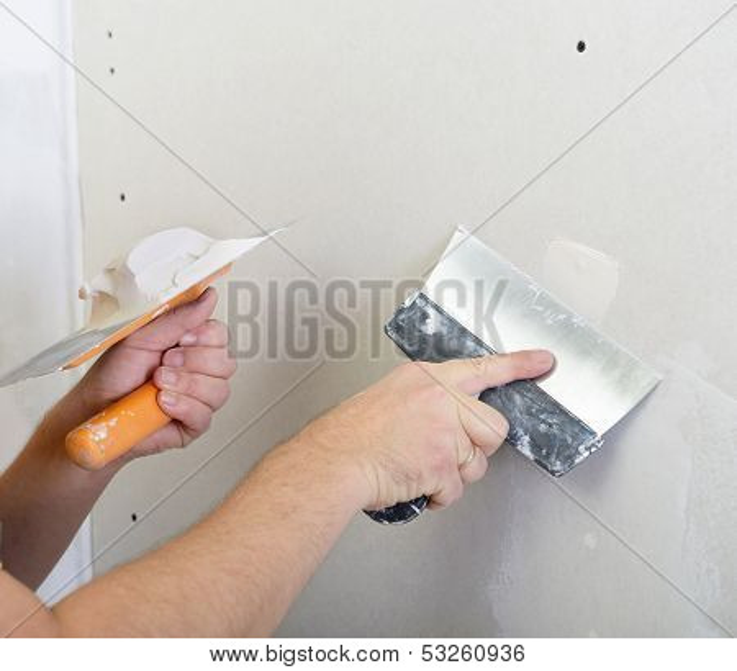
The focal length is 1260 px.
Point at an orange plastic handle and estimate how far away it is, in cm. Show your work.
Pixel: (128, 408)
Edges: (89, 470), (230, 264)
Size in the image = √((230 - 89)² + (470 - 264)²) = 250 px
Physical size ≈ 19.7 cm
Depth = focal length × physical size / size in the image = 1260 × 19.7 / 250 = 99.3 cm
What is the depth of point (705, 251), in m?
0.867
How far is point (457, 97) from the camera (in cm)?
99.2
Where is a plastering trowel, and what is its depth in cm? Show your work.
Pixel: (513, 324)
Edges: (428, 282), (608, 429)
Size in the image = √((608 - 428)² + (429 - 282)²) = 232 px
Physical size ≈ 17.7 cm
Depth = focal length × physical size / size in the image = 1260 × 17.7 / 232 = 96.1 cm
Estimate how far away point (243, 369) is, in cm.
123.7
